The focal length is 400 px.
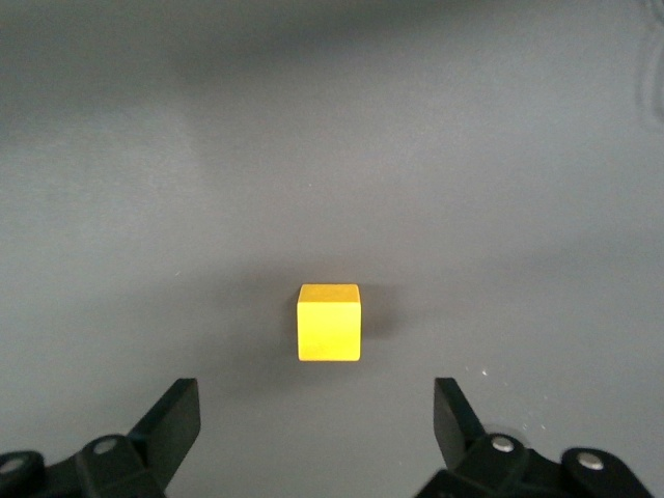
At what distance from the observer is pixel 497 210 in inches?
13.70

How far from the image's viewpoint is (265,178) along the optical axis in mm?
341

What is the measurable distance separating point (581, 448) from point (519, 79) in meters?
0.31

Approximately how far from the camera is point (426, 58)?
0.32m

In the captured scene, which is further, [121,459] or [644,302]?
[644,302]

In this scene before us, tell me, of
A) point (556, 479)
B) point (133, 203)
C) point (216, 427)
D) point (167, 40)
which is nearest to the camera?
point (556, 479)

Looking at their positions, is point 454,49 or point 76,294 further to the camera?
point 76,294

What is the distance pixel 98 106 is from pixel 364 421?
14.55 inches

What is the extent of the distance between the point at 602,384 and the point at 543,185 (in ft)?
0.68

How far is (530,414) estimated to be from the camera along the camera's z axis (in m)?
0.39

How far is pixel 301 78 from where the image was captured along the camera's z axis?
32.5cm

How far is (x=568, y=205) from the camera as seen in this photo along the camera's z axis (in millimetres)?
347

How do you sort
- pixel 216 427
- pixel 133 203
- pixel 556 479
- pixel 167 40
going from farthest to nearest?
pixel 216 427, pixel 133 203, pixel 167 40, pixel 556 479

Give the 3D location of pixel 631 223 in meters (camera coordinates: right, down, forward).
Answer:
(0.262, -0.024, 0.351)

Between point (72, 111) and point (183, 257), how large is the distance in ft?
0.49

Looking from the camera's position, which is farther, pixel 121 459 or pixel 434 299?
pixel 434 299

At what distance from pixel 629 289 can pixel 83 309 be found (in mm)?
500

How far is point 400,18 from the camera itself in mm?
316

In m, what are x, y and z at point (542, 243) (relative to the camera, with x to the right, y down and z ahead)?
(0.184, -0.006, 0.354)

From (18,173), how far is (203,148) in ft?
0.53

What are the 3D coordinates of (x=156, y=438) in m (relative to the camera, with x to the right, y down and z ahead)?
(-0.053, 0.056, 0.118)

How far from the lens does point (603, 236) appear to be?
35.3 centimetres

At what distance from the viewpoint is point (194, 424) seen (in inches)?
5.77
